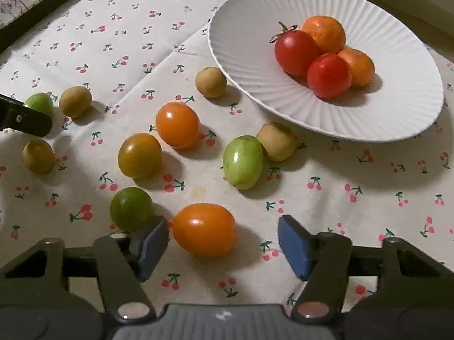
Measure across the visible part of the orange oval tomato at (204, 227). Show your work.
True size ≈ 3.0 cm
Edges: (204, 203), (204, 256)
Size in pixels = 256 − 203 = 53 px
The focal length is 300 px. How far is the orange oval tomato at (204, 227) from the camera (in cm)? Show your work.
Distance = focal length × true size ÷ size in pixels = 300 × 3.0 ÷ 53 = 17.0 cm
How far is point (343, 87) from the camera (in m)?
0.21
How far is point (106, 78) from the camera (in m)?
0.25
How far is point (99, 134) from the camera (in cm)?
22.0
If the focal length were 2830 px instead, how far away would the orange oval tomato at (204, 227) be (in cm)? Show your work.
Distance = focal length × true size ÷ size in pixels = 2830 × 3.0 ÷ 53 = 160.2 cm
